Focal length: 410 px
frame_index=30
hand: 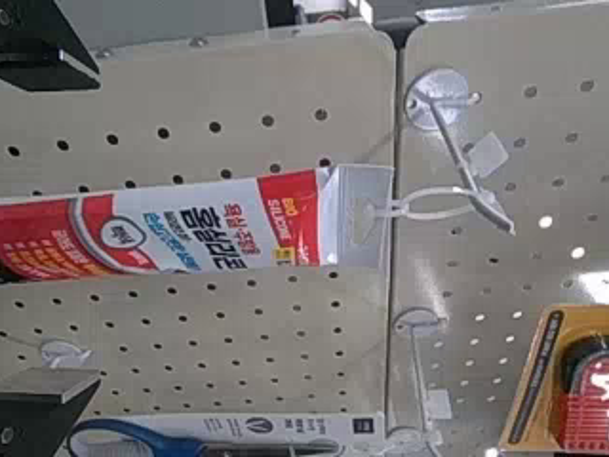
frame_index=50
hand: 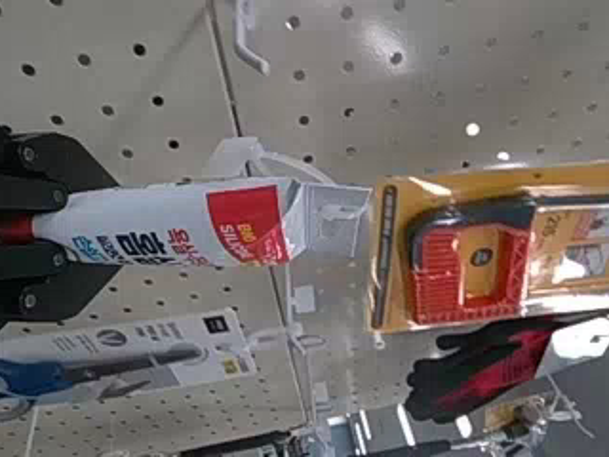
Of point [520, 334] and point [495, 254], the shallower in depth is point [495, 254].
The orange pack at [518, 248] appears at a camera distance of 9.7 inches.
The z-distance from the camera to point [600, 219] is 10.0 inches.
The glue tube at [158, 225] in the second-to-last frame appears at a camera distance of 5.6 inches.
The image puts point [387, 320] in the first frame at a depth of 12.6 inches.
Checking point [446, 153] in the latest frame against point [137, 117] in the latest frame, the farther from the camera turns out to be point [446, 153] in the latest frame.
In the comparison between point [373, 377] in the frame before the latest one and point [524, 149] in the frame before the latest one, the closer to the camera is point [524, 149] in the frame before the latest one.
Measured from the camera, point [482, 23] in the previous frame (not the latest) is 7.8 inches away.
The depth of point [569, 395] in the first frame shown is 9.3 inches.
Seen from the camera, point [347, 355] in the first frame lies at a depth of 13.5 inches.
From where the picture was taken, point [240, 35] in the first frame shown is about 8.4 inches away.
